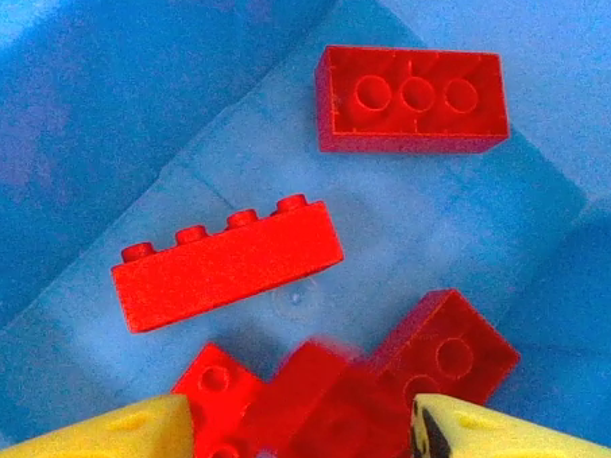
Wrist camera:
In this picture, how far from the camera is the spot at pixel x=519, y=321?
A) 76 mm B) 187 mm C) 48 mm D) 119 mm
B) 187 mm
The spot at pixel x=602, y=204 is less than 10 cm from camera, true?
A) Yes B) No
B) No
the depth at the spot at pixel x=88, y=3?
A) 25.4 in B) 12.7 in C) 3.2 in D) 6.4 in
C) 3.2 in
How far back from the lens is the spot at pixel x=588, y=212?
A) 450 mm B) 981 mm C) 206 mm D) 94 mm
C) 206 mm
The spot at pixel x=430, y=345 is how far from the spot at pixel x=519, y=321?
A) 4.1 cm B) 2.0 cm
A) 4.1 cm
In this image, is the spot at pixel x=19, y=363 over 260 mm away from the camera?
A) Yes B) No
B) No
